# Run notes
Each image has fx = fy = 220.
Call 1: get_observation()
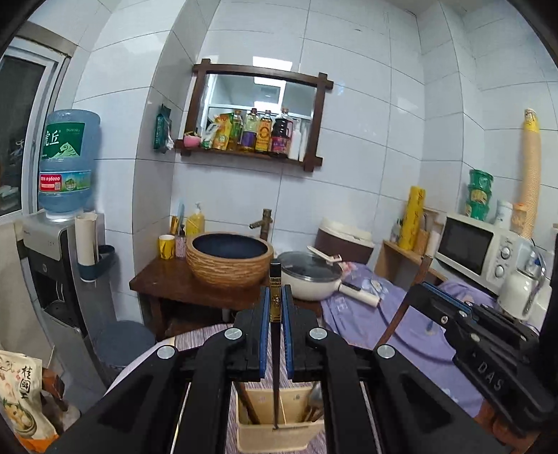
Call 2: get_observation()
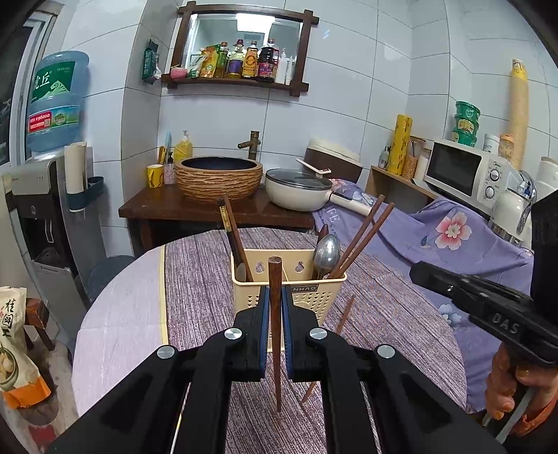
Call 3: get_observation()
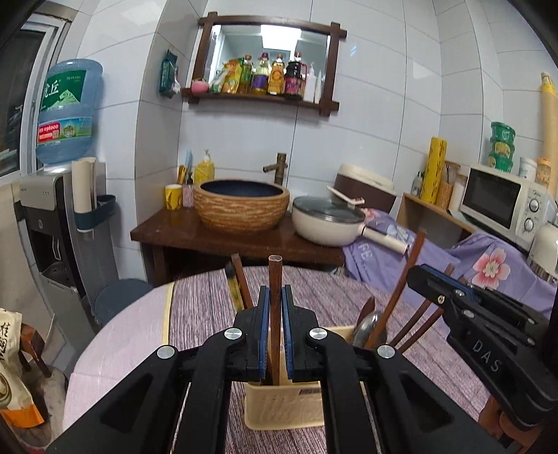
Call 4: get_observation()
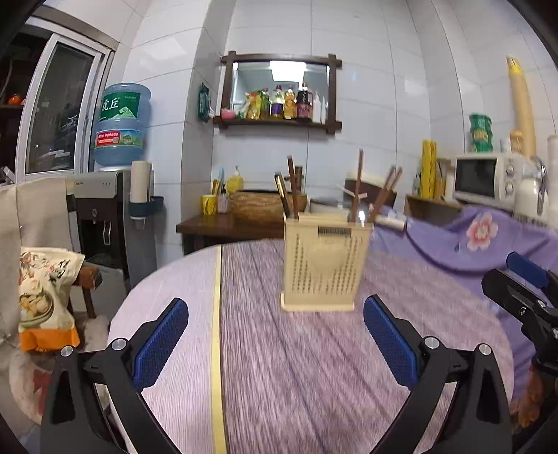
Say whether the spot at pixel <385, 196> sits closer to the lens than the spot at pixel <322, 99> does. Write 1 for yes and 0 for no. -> 1
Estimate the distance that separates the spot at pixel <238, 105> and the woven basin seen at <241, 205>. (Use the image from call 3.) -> Around 23.8 inches.
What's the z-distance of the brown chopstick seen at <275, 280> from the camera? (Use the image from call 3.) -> Approximately 4.6 inches.
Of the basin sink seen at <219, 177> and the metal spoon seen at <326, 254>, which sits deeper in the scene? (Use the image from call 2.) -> The basin sink is the more distant one.
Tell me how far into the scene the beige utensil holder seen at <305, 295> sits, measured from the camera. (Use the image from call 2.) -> Somewhere near 10.3 inches.
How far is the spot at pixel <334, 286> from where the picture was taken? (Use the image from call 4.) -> About 13.8 inches from the camera.
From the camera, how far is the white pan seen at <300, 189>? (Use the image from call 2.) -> 31.5 inches.
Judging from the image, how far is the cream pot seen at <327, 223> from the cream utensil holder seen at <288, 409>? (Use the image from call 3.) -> Close to 23.6 inches.
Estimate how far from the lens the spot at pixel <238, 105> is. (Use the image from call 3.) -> Around 37.9 inches.
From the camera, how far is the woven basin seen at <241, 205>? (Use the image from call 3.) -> Roughly 27.6 inches from the viewpoint.
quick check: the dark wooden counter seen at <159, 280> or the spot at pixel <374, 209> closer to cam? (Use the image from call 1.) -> The nearer one is the dark wooden counter seen at <159, 280>.
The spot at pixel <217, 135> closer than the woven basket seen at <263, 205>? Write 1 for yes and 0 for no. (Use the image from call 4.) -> 0
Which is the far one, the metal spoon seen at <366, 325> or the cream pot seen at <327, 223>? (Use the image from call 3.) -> Probably the cream pot.
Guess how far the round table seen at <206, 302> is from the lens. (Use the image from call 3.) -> It's about 16.6 inches away.
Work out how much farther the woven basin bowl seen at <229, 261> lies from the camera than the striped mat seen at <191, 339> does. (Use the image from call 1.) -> 10.3 inches behind.
